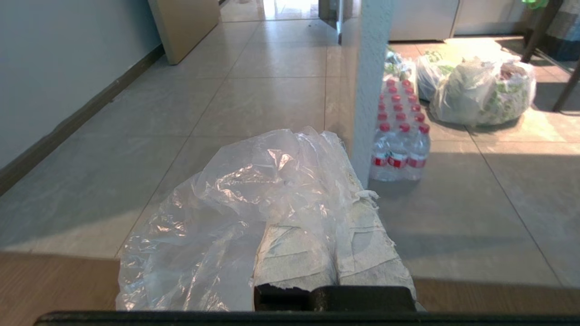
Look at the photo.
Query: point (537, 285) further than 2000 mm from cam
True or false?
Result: false
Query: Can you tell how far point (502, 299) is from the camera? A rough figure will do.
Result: 72 cm
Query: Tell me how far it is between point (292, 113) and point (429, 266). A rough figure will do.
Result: 91 cm
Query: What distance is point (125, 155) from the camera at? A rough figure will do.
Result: 126 cm
